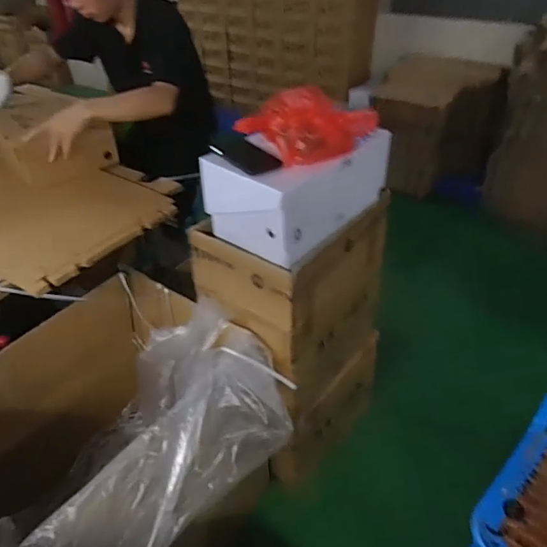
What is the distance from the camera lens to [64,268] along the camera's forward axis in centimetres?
95.7

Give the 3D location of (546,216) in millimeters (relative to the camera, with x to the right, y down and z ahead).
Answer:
(1220, -255, 2086)

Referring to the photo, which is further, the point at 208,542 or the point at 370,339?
the point at 370,339

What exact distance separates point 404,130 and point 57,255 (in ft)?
5.854

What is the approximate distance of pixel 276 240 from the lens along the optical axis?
871 millimetres

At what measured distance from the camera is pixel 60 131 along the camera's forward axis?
3.853ft

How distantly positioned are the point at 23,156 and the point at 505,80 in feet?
7.629

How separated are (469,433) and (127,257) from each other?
1.605 m

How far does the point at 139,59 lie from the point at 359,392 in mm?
1208

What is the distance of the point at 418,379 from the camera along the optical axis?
2178 millimetres

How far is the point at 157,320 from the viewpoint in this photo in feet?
4.113

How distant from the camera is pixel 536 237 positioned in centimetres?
184.7

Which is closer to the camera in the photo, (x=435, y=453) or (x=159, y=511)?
(x=159, y=511)

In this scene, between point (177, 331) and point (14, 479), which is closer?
point (177, 331)

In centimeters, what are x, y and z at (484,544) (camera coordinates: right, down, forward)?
(31.8, 40.8, 70.4)

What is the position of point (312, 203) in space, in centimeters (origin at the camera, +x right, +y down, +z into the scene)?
(7.2, -13.2, 87.5)

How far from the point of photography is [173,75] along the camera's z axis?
146.4cm

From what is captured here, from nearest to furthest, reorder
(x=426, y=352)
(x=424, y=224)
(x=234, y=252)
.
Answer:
(x=234, y=252) < (x=426, y=352) < (x=424, y=224)

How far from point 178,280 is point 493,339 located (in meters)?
1.256

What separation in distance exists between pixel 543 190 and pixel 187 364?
1.784 m

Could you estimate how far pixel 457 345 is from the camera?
6.565 ft

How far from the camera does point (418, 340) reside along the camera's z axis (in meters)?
2.146

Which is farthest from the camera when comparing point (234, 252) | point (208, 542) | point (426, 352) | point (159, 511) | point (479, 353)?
point (426, 352)
